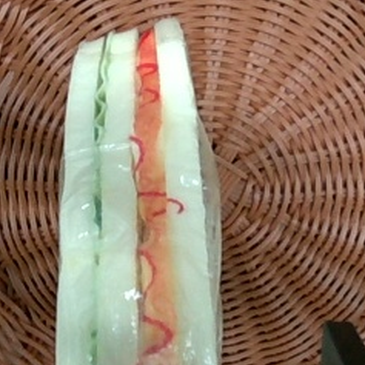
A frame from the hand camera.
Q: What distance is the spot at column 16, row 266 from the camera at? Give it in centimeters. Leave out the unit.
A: 29.5
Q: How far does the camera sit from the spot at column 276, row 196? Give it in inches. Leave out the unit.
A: 11.1
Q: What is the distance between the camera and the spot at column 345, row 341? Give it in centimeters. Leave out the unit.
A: 13.5
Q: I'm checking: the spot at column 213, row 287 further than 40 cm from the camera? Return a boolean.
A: False
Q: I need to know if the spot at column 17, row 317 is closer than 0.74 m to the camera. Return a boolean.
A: True
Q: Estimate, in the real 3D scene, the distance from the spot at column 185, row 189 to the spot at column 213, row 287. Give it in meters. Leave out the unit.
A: 0.034
